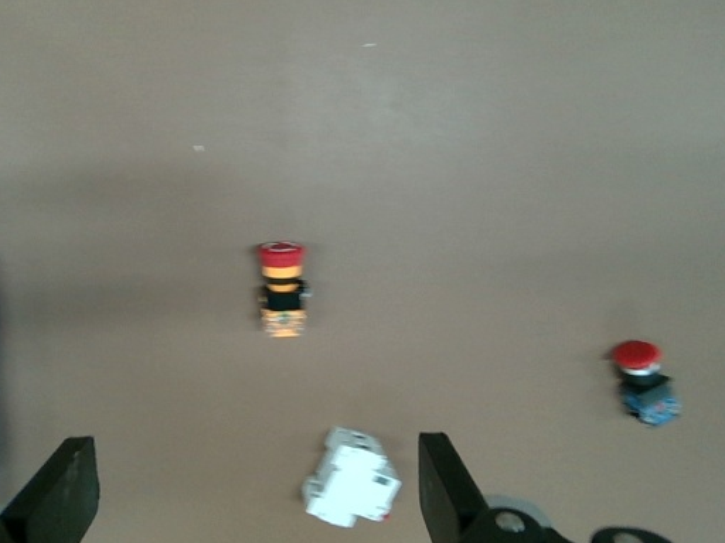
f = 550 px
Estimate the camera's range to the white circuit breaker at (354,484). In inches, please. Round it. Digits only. 19
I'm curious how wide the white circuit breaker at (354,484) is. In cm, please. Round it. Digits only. 7
